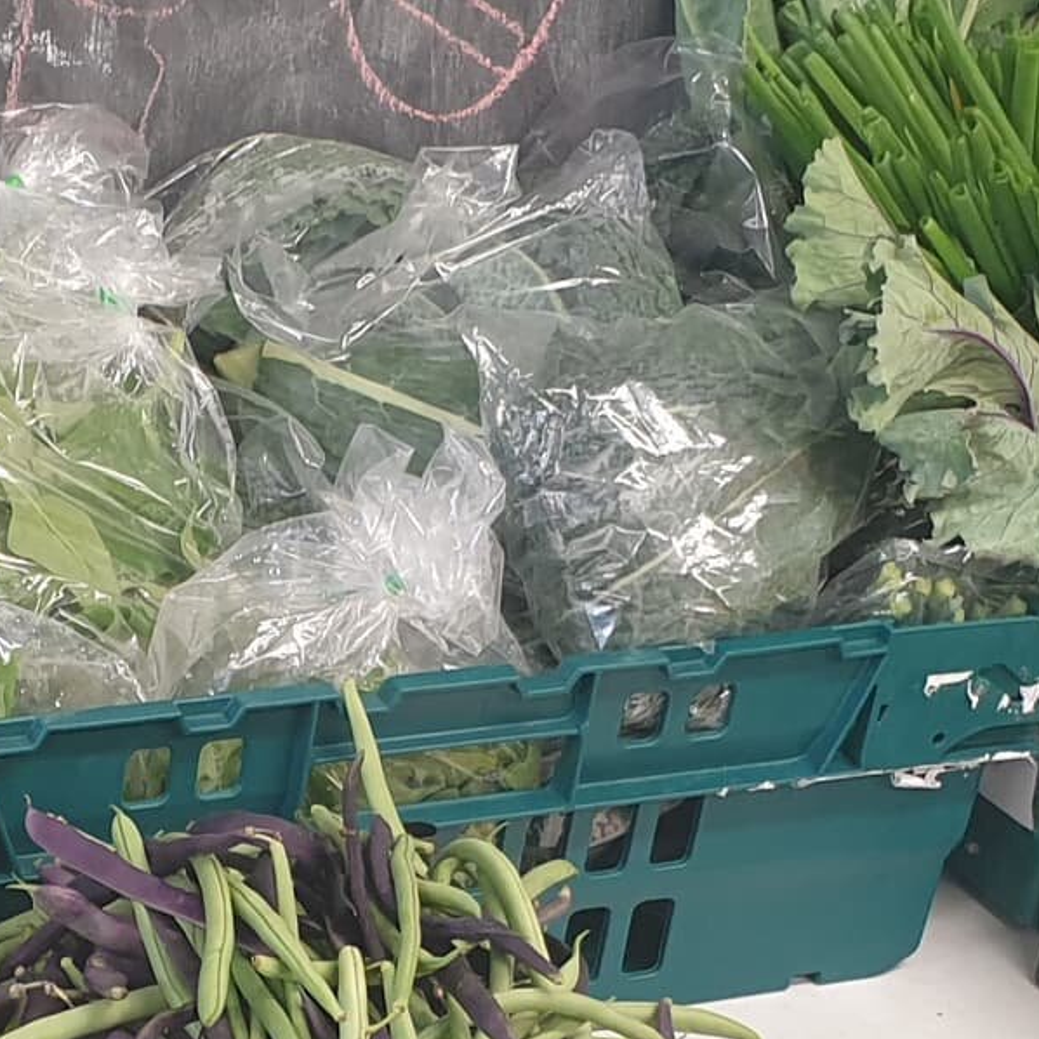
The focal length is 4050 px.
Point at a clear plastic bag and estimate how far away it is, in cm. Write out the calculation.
Location: (400, 289)
Opposite edges: (195, 334), (655, 233)
Span in the image = sqrt((655 - 195)^2 + (334 - 233)^2) = 471 px
Actual span: about 23.8 cm
Distance = focal length * actual span / span in the image = 4050 * 23.8 / 471 = 204.6 cm
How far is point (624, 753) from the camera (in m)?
1.872
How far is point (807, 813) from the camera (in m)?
1.964
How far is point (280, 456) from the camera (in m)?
1.990
